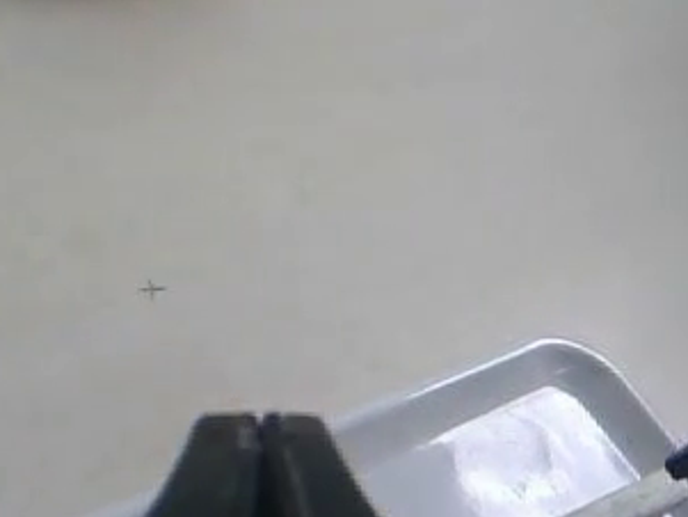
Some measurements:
1. In this picture, how far from the camera is point (1, 232)?
38.1cm
2. What's the depth to point (504, 163)?
52.8cm
3. Which is nearer to the camera, would you say: point (488, 385) or point (654, 94)?
Point (488, 385)
4. I'd like to know the distance between point (1, 351) and point (508, 435).
18.3cm
5. Taking 18cm as the threshold, is point (1, 351) beyond it from the camera?
Yes
6. I want to know how far point (508, 435) is from the camera.
41.8cm
7. What's the distance from my viewpoint to point (682, 332)?
50.1cm
